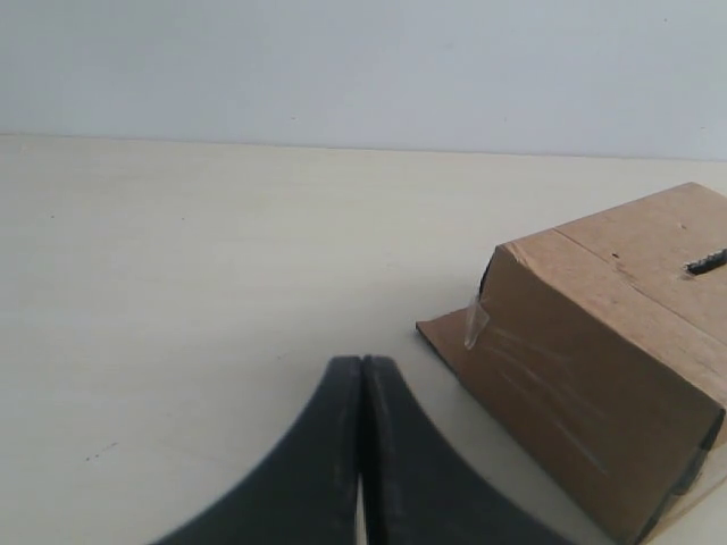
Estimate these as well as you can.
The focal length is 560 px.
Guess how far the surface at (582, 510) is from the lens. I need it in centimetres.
about 29.2 cm
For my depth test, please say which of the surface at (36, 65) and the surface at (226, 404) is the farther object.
the surface at (36, 65)
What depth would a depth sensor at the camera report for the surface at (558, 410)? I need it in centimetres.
about 29.0 cm
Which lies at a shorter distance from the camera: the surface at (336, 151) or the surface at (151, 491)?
the surface at (151, 491)
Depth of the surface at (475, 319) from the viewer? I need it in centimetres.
about 32.9 cm
